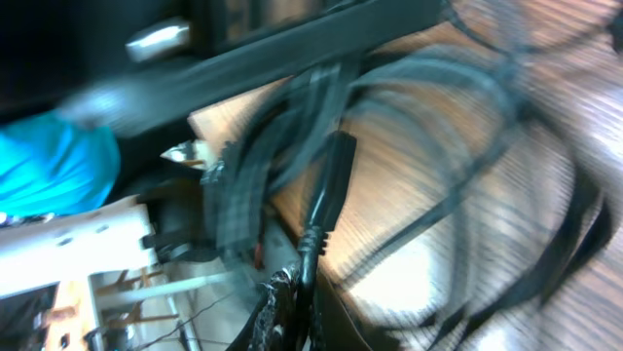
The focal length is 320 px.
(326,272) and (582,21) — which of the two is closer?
(582,21)

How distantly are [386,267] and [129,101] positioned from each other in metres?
0.296

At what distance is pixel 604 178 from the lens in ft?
0.676

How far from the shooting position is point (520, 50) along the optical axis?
241 millimetres

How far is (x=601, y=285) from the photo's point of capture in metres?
0.206

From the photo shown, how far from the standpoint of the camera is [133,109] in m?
0.070

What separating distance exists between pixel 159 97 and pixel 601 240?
271 millimetres

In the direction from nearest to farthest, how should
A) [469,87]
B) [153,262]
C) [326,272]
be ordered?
[469,87] → [153,262] → [326,272]

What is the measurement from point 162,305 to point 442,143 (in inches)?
119.44

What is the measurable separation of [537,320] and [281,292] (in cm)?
24.3

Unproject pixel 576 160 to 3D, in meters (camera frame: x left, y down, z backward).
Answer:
(-0.185, -0.009, -0.216)

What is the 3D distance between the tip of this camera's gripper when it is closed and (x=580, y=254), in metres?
0.221

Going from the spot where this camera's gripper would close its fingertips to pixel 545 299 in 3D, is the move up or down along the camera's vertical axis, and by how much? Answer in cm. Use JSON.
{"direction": "down", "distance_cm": 5.6}

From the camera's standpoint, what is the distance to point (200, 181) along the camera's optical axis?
0.362m

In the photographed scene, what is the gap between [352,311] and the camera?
1.132 ft

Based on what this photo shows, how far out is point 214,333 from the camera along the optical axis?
2.231 metres

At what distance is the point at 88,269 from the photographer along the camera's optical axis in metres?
0.295

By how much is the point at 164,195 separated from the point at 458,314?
300mm

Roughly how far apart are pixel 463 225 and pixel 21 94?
0.285 metres

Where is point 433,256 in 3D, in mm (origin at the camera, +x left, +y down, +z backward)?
(-113, 75, -285)

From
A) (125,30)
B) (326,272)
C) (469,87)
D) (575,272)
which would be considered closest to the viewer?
(125,30)

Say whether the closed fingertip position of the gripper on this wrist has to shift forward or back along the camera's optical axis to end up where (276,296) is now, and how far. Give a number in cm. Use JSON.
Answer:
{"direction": "back", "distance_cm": 1.8}

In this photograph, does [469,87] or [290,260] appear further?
[290,260]

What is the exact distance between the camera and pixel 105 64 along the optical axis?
6.5 cm

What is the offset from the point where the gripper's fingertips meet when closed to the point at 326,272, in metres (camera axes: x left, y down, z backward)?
(-0.021, 0.082, -0.279)

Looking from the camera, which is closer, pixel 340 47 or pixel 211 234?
pixel 340 47

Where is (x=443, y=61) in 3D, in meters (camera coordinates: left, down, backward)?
(-0.122, -0.101, -0.284)
